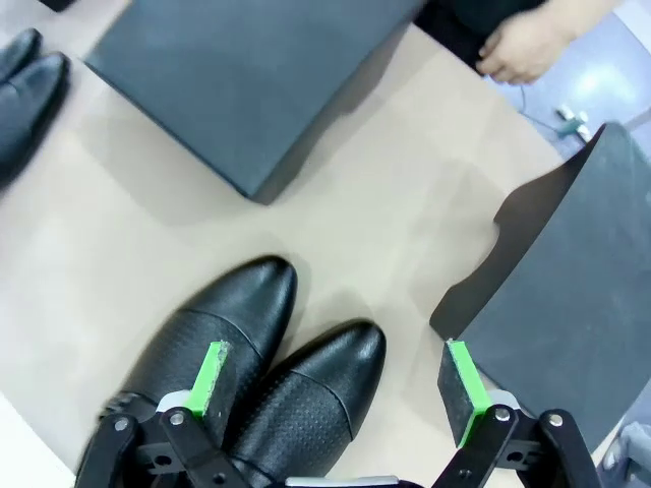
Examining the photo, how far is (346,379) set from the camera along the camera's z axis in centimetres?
25.5

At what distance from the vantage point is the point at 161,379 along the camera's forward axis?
0.219 m

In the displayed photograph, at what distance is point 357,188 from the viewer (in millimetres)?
323

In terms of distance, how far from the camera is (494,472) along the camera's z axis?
298 millimetres

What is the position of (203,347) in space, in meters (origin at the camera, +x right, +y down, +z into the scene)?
(-0.084, 0.066, 0.237)

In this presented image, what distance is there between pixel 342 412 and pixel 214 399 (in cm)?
16.6

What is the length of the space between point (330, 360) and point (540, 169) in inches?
12.06

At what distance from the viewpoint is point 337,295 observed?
0.307 m

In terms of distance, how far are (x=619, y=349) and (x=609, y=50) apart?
8.179 ft

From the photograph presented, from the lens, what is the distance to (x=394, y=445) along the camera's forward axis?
0.292 m

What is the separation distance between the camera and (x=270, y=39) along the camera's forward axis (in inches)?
9.52

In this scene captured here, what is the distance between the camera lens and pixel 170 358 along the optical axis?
230 mm

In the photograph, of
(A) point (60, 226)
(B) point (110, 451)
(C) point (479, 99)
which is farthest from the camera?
(C) point (479, 99)

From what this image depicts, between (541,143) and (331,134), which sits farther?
(541,143)

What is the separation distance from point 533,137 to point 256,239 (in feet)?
1.060

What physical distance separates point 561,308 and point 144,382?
31.2 centimetres

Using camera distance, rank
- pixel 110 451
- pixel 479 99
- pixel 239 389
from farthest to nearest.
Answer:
pixel 479 99
pixel 239 389
pixel 110 451

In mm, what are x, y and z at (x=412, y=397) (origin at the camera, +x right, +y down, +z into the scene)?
(75, 128, 300)

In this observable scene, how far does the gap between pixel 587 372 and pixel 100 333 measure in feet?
1.386

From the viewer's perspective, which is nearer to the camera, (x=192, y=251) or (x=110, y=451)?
(x=110, y=451)

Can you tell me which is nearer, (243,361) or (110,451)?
(110,451)

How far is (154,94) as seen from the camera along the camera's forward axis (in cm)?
24.8

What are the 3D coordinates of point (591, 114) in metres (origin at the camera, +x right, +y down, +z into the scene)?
(1.370, -0.707, 1.460)
